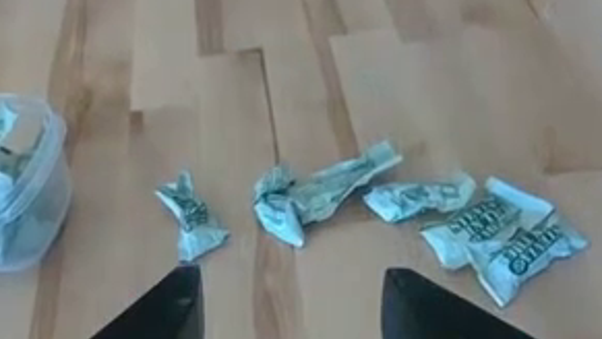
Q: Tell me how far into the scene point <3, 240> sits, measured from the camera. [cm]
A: 31.9 centimetres
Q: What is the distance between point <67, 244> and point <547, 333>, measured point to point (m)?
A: 0.235 metres
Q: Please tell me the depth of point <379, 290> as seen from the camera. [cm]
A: 31.5 centimetres
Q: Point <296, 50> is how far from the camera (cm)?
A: 44.0 centimetres
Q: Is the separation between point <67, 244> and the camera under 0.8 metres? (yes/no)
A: yes
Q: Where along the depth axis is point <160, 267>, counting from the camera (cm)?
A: 33.0 centimetres
